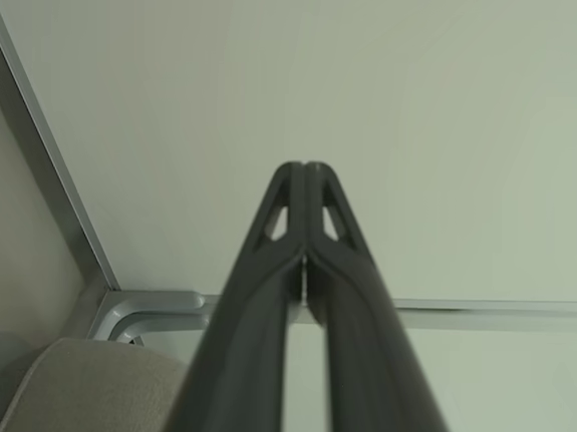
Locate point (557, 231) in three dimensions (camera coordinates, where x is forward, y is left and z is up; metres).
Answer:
(0.711, -0.391, -0.021)

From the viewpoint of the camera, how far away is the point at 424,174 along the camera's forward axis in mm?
676

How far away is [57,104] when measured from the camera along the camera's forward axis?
2.175 ft

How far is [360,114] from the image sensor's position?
62.6 centimetres

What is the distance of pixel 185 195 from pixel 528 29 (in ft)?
1.701

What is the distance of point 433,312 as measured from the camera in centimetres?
85.5

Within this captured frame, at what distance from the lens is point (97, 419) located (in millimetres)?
616

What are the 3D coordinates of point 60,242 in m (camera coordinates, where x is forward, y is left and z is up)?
(0.871, 0.401, -0.045)

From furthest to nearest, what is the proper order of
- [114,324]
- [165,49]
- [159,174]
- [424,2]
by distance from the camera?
[114,324], [159,174], [165,49], [424,2]

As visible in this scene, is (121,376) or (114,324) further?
(114,324)

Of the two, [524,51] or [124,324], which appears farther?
[124,324]

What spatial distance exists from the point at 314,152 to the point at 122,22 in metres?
0.297

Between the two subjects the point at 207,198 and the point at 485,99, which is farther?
the point at 207,198

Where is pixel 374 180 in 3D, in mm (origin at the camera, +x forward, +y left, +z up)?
(695, -124, 51)

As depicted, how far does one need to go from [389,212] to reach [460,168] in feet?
0.403

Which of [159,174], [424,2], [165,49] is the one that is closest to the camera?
[424,2]

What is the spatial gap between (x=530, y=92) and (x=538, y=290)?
36.9 cm

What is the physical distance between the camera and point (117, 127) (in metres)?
0.679

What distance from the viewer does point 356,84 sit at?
0.597m

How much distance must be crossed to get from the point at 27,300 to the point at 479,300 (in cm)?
73.2

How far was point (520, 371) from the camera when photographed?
0.939 m

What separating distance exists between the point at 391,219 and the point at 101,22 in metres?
0.484

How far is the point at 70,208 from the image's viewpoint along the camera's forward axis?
88.9 cm
